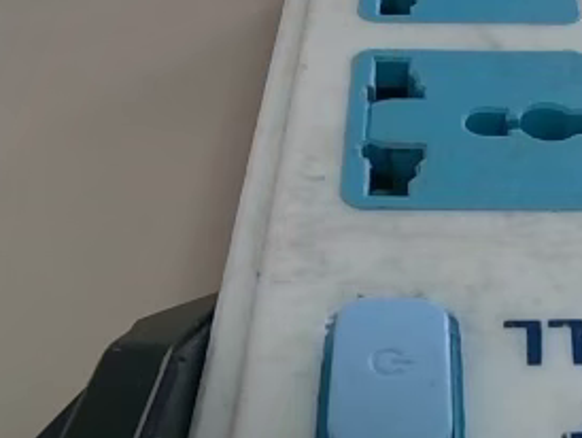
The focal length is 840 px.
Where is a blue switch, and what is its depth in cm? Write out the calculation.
Position in the image: (389, 411)
Endpoints: (321, 395), (459, 395)
Apparent span = 459 - 321 = 138 px
Physical span: about 1.2 cm
Depth = focal length * physical span / apparent span = 840 * 1.2 / 138 = 7.3 cm
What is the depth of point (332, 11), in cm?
12.7
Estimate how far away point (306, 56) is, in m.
0.119
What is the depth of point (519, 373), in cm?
7.7
